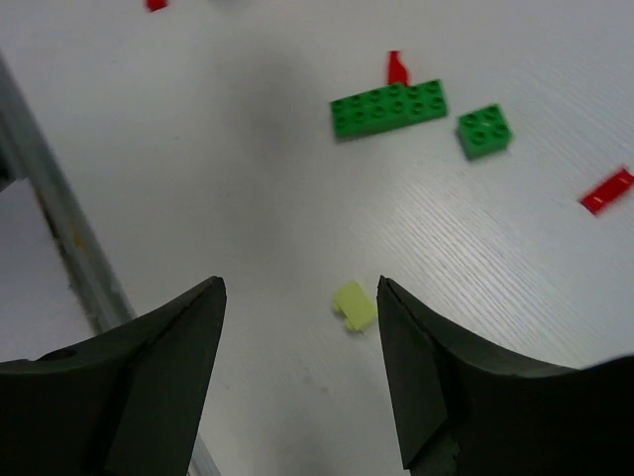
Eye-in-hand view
(1) A person stands in front of the camera, facing it. Which of their hands, right or left, is nearer to the small green brick at pixel (485,134)?
Solution: left
(2) For someone facing the lens head-on, which arm, right or left, could reach the small green brick at pixel (485,134) without crossing their body?
Solution: left
